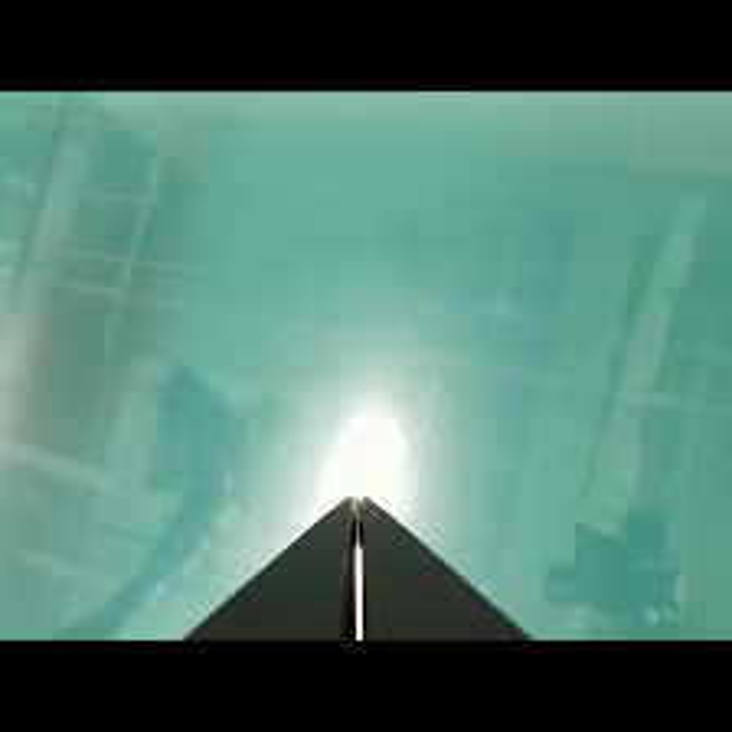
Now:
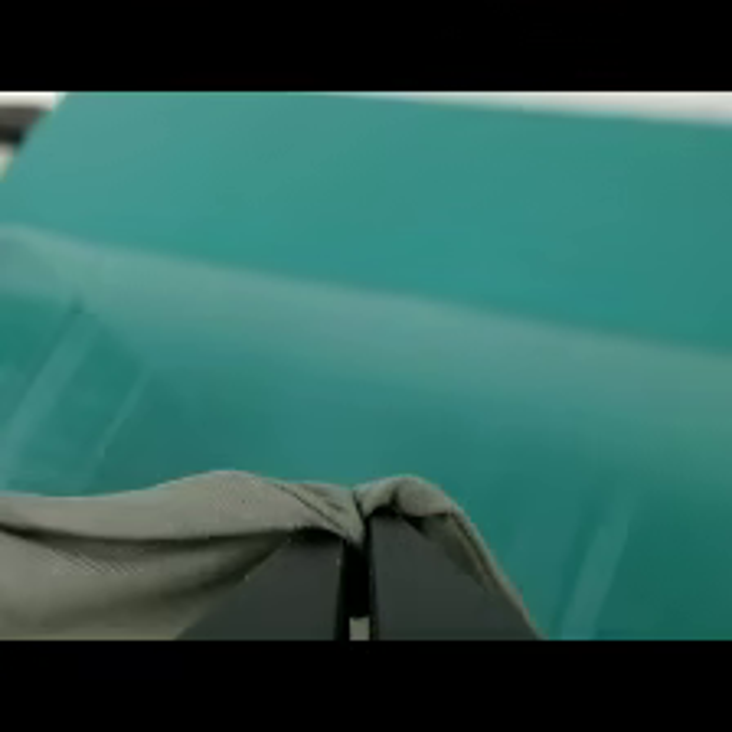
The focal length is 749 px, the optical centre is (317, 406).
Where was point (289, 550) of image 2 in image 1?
on the gripper
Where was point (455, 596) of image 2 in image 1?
on the gripper
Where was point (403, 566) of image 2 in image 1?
on the gripper
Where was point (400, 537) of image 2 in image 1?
on the gripper
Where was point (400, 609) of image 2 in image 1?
on the gripper
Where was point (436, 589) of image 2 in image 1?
on the gripper
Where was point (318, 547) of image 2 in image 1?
on the gripper
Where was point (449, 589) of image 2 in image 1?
on the gripper
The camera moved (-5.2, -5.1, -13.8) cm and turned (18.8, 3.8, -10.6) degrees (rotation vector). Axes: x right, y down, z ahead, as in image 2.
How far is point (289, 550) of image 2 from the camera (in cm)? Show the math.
Match in image 1: it moves with the camera, so can't triangulate
Depth ≈ 13.6 cm
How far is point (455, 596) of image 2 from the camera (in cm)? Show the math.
Match in image 1: it moves with the camera, so can't triangulate
Depth ≈ 11.5 cm
